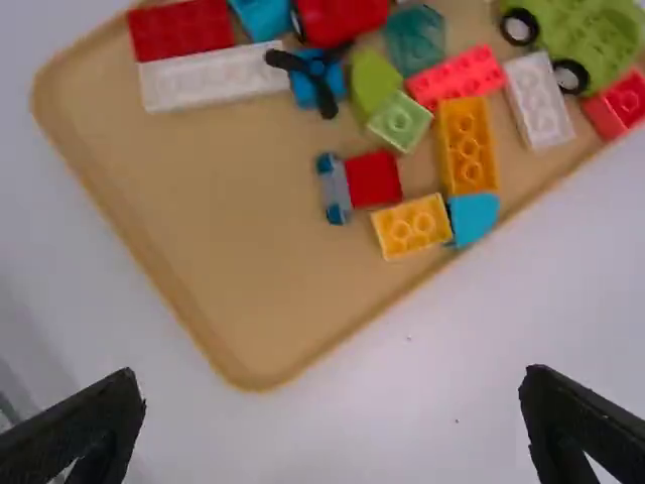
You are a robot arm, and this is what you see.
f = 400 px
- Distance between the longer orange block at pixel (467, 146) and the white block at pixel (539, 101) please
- about 6.6 cm
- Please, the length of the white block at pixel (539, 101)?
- about 6.6 cm
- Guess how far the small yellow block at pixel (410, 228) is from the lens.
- about 26.0 cm
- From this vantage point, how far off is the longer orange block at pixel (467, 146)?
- about 26.4 cm
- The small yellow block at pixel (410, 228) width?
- about 3.5 cm
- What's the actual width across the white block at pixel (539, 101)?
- about 3.5 cm
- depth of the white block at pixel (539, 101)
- about 27.5 cm
